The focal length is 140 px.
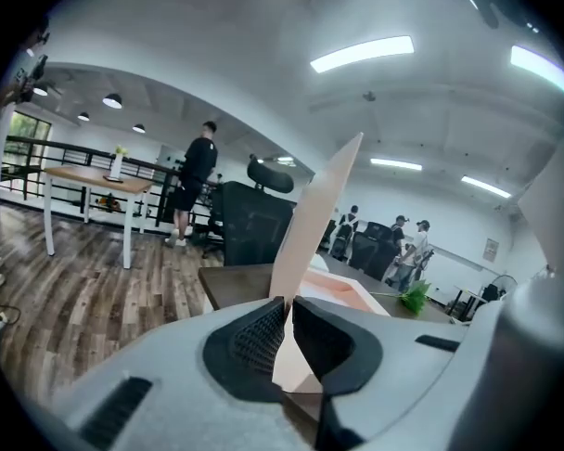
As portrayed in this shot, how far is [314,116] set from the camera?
285.5 cm

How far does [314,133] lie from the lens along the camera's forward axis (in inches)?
119.94

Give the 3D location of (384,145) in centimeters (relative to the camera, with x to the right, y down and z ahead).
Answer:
(260.9, -207.5, 283.0)

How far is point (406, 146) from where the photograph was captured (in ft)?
7.889

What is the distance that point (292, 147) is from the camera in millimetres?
2816

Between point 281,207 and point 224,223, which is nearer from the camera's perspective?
point 224,223

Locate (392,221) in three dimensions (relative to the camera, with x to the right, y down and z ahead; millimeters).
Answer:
(3251, -133, 3486)

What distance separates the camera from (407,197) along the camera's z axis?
320.0cm

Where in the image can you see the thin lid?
(322, 203)

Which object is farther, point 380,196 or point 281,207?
point 380,196

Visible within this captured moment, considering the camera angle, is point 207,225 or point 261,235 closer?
point 261,235

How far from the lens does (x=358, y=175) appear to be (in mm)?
4272

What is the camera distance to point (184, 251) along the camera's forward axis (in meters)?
1.622

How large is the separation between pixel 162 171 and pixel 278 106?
93.09 inches

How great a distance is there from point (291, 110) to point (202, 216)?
9.039 feet

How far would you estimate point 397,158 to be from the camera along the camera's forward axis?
2742 mm

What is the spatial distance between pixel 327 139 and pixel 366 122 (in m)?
1.145

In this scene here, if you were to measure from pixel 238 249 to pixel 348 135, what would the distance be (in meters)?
4.068
